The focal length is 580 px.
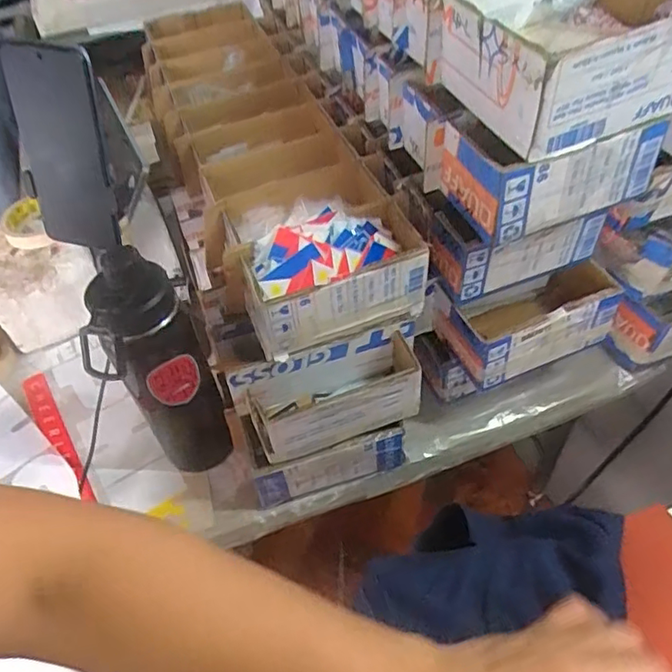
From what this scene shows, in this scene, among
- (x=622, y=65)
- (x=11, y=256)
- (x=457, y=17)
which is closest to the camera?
(x=622, y=65)

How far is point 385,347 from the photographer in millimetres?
568

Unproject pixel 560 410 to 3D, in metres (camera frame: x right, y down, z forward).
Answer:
(0.259, 0.086, 0.669)

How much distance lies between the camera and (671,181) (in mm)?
543

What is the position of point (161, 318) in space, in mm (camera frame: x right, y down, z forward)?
(-141, -14, 466)

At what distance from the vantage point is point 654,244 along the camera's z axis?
59.5 cm

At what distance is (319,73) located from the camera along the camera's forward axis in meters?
0.72

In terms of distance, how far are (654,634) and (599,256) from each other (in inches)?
15.65

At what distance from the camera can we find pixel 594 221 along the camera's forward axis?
530 millimetres

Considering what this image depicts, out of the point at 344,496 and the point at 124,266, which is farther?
the point at 344,496

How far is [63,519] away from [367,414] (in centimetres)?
30.0

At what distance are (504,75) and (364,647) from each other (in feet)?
1.24

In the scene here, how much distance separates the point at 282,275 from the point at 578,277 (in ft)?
1.15

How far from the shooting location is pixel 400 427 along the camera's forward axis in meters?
0.57

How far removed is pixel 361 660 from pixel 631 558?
22.6cm

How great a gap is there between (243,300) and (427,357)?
0.22 metres

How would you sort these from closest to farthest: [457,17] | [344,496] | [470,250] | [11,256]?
[457,17] < [470,250] < [344,496] < [11,256]

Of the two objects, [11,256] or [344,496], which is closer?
[344,496]

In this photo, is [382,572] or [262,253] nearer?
[382,572]

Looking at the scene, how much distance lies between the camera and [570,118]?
1.344 ft

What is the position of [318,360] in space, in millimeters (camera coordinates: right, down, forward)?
(-17, 24, 553)

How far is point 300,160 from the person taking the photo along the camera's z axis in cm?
65.6

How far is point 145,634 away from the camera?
0.29m
